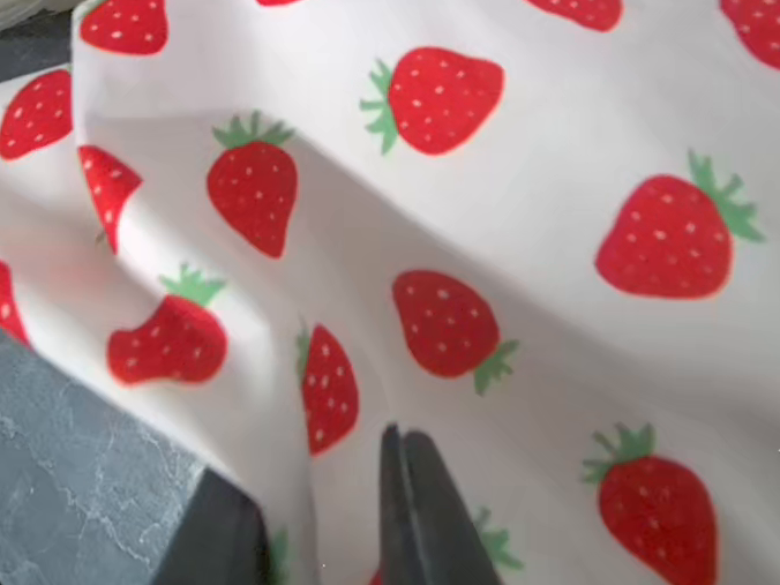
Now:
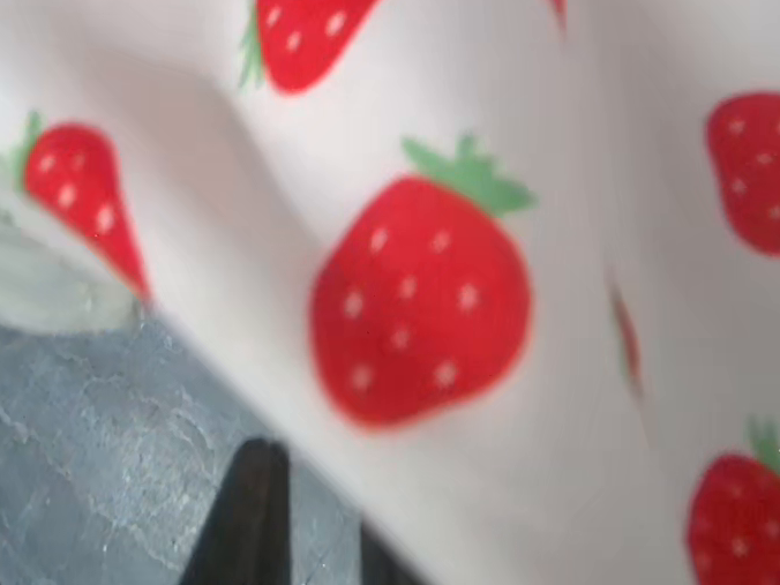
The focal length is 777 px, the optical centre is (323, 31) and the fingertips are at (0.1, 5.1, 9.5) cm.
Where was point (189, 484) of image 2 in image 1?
[154, 482]
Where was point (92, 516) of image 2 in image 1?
[69, 507]
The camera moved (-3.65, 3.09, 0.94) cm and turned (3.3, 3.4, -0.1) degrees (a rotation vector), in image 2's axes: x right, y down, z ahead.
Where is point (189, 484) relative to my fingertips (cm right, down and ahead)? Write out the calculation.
Same point in image 1: (154, 482)
Lens distortion: small
With the camera's turn undone = (154, 482) rotated by (-3.3, -3.4, 0.1) degrees = (97, 551)
Parallax in x = 97 − 189 = -92 px
Pixels from centre = 97 − 323 = -226 px
Depth = (focal length × move right − pixels from centre × move ahead) / parallax = (777 × (-3.65) − (-226) × 0.94) / (-92) = (-2836.05 − (-212.44)) / (-92) = -2623.61 / (-92) = 28.5 cm
Right of the camera ≈ -4.9 cm
Down from the camera ≈ 15.4 cm
From the fingertips = (right, down, depth) − fingertips = (-4.9, 15.4, 28.5) − (0.1, 5.1, 9.5) = (-5.0, 10.3, 19.0) cm
Between the fingers? no
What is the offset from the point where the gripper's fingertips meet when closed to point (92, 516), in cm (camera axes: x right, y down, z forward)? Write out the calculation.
Same point in image 1: (69, 507)
Lens distortion: small
With the camera's turn undone = (69, 507) rotated by (-3.3, -3.4, 0.1) degrees = (5, 582)
Parallax in x = 5 − 92 = -87 px
Pixels from centre = 5 − 323 = -318 px
Depth = (focal length × move right − pixels from centre × move ahead) / parallax = (777 × (-3.65) − (-318) × 0.94) / (-87) = (-2836.05 − (-298.92)) / (-87) = -2537.13 / (-87) = 29.2 cm
Right of the camera ≈ -8.7 cm
Down from the camera ≈ 17.0 cm
From the fingertips = (right, down, depth) − fingertips = (-8.7, 17.0, 29.2) − (0.1, 5.1, 9.5) = (-8.8, 11.9, 19.7) cm
Between the fingers? no
